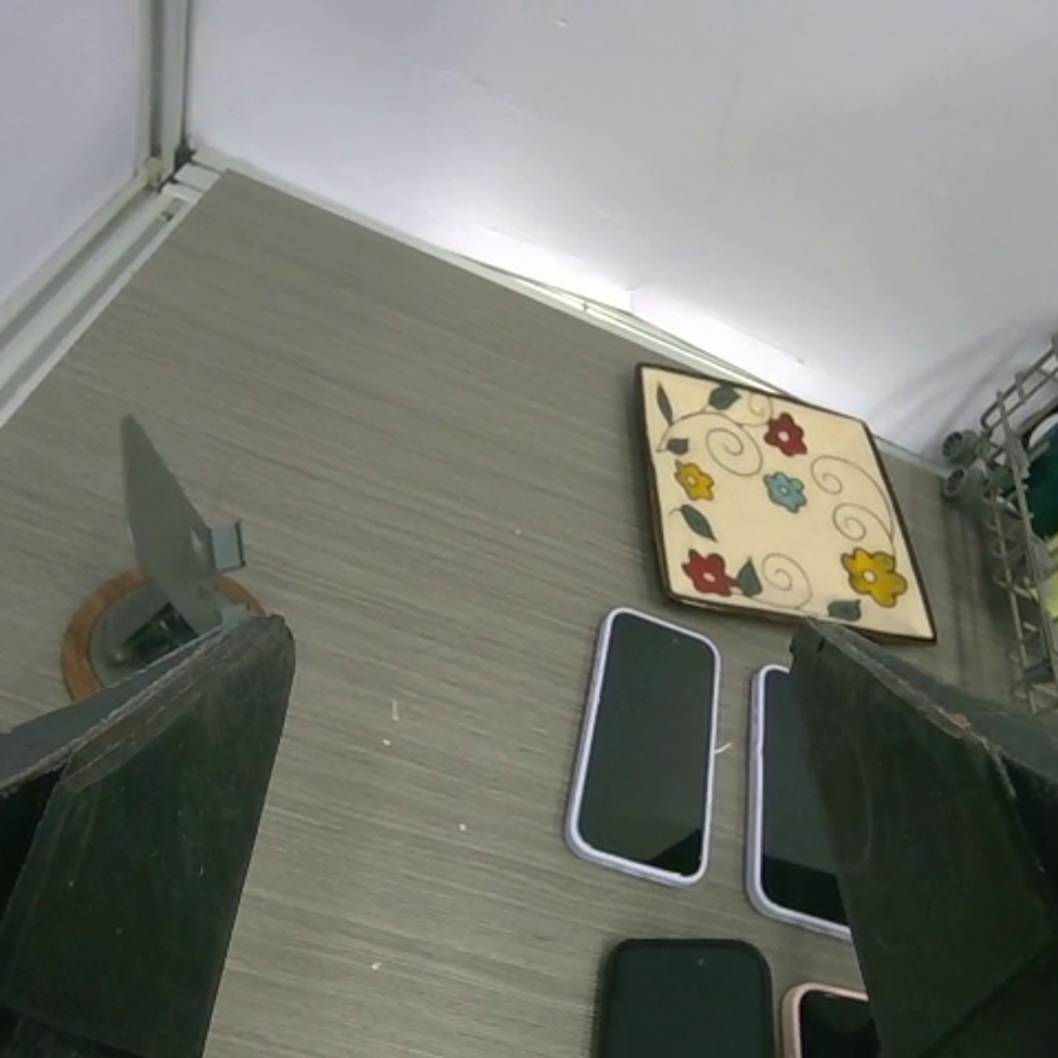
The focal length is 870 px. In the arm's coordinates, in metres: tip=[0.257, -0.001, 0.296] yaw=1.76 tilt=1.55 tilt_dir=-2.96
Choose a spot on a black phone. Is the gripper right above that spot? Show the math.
Black phone: at (677, 997)
Where the gripper would land: (304, 978)
Offset right in the image ≈ 0.170 m
Offset up in the image ≈ 0.001 m
Image right, in the arm's axes = (cos(yaw), sin(yaw)) = (cos(1.76), sin(1.76)) = (-0.188, 0.982)
Image up, in the arm's axes = (-sin(yaw), cos(yaw)) = (-0.982, -0.188)
Move = offset right × image right + offset up × image up = 0.170 × (-0.188, 0.982) + 0.001 × (-0.982, -0.188) = (-0.033, 0.167) m
Target = tip + move = (0.257, -0.001) + (-0.033, 0.167) = (0.224, 0.166) m
Length of the move = √((-0.033)² + 0.167²) = 0.170 m
Lined up (within 0.02 m)? 0.170 ≥ 0.02, so no
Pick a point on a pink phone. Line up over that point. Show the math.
Pink phone: at (825, 1019)
Where the gripper would land: (304, 978)
Offset right in the image ≈ 0.249 m
Offset up in the image ≈ -0.005 m
Image right, in the arm's axes = (cos(yaw), sin(yaw)) = (cos(1.76), sin(1.76)) = (-0.188, 0.982)
Image up, in the arm's axes = (-sin(yaw), cos(yaw)) = (-0.982, -0.188)
Move = offset right × image right + offset up × image up = 0.249 × (-0.188, 0.982) + (-0.005) × (-0.982, -0.188) = (-0.042, 0.245) m
Target = tip + move = (0.257, -0.001) + (-0.042, 0.245) = (0.215, 0.244) m
Length of the move = √((-0.042)² + 0.245²) = 0.249 m
Lined up before the move (within 0.02 m)? 0.249 ≥ 0.02, so no
